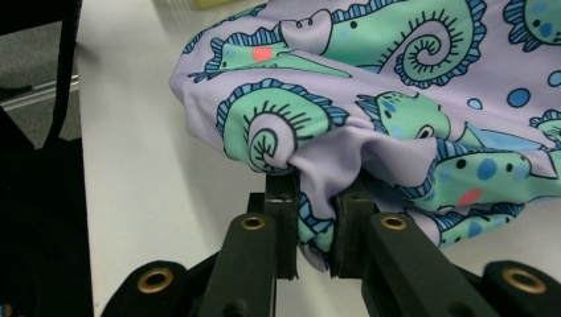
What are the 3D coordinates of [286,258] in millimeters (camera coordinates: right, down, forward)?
(2, 28, 80)

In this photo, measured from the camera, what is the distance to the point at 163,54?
0.778 feet

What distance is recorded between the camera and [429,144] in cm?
8.1

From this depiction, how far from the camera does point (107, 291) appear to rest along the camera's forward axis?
143 mm

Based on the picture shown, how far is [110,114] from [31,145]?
0.298 m

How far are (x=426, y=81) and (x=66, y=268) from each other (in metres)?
0.255

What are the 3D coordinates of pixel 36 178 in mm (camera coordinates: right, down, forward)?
(-220, 19, 257)

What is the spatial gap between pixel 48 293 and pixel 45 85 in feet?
4.276

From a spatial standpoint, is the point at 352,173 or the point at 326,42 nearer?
the point at 352,173

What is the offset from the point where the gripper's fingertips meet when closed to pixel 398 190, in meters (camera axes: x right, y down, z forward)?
(0.026, 0.003, -0.028)

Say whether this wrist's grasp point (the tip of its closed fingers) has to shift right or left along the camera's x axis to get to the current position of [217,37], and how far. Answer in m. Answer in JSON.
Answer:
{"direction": "left", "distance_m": 0.033}

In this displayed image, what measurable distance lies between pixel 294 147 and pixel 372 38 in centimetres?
6.2

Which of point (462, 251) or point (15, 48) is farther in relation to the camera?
point (15, 48)

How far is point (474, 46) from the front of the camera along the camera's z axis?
4.57 inches

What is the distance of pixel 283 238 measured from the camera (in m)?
0.079

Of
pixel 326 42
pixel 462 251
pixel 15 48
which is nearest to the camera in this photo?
pixel 326 42

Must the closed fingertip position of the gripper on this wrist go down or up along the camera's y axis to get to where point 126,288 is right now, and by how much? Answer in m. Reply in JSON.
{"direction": "down", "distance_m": 0.018}

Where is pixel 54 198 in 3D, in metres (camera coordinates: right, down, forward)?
(-0.192, 0.035, 0.244)

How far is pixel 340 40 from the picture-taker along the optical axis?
0.357ft

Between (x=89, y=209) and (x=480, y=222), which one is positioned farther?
(x=89, y=209)

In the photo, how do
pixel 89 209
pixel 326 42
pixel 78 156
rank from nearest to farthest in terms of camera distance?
1. pixel 326 42
2. pixel 89 209
3. pixel 78 156

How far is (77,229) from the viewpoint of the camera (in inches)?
8.81

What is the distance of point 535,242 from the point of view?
146mm

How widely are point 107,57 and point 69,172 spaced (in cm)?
11.3

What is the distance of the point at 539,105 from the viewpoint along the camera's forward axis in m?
0.118

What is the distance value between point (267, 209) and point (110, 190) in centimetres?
13.8

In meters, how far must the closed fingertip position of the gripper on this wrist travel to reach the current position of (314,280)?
0.061
